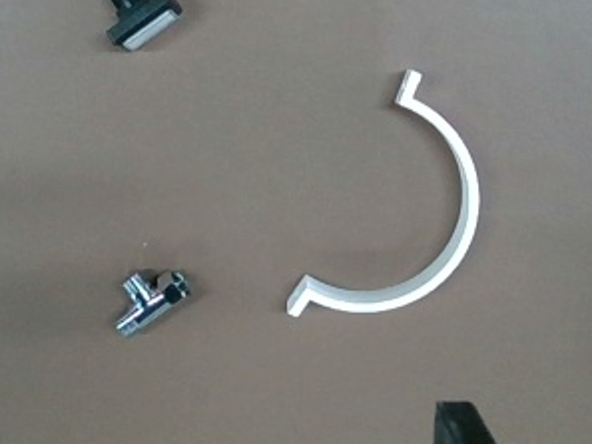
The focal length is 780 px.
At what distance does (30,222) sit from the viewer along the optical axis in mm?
565

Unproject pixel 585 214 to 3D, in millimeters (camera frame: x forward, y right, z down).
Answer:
(571, 209, -7)

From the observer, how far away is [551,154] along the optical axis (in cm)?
56.1

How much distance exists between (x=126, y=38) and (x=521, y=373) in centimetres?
37.7

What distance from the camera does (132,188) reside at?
1.839 ft

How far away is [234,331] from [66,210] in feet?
0.502

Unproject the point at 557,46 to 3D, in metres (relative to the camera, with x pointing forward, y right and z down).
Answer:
(0.545, 0.185, -0.125)

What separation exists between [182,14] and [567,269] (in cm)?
33.5

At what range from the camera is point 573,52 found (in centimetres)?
54.6

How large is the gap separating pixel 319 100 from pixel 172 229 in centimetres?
14.3

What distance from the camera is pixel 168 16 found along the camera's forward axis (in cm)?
51.5

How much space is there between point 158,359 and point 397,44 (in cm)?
29.1

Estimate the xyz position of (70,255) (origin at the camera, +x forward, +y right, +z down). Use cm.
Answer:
(57.1, -16.7, 2.5)

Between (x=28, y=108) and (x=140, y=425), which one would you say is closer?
(x=28, y=108)

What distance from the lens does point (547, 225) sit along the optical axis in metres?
0.573

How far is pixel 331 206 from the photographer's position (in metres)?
0.566

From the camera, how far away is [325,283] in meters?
0.577

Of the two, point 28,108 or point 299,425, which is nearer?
point 28,108

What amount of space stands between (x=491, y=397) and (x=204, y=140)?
287 mm

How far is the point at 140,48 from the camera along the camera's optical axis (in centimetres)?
53.8
